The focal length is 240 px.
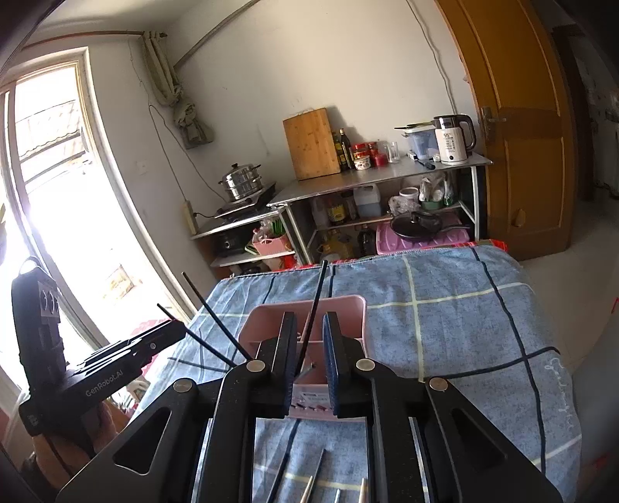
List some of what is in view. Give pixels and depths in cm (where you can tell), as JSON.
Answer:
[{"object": "cloth", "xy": [444, 328], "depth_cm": 31.8}, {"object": "black chopstick", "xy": [313, 310]}]

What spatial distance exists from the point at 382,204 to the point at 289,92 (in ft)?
3.189

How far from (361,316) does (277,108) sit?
1.564m

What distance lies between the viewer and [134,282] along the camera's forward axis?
329.1cm

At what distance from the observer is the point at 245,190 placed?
4.597ft

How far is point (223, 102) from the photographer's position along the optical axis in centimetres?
138.6

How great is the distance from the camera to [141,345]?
14.2cm

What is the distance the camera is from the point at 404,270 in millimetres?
467

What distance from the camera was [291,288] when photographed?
1.823ft

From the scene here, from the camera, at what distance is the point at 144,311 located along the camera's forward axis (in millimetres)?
2398

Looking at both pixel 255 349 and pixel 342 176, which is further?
pixel 342 176

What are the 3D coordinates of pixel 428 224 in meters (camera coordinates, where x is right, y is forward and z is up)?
(0.663, 1.181, 0.192)

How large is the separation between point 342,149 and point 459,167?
751 millimetres

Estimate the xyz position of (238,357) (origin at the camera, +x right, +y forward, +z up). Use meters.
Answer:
(-0.133, 0.414, -0.185)

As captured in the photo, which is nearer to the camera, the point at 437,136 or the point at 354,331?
the point at 354,331

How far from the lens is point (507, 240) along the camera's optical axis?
1086mm

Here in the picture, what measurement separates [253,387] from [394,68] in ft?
5.383

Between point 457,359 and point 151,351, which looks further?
point 457,359
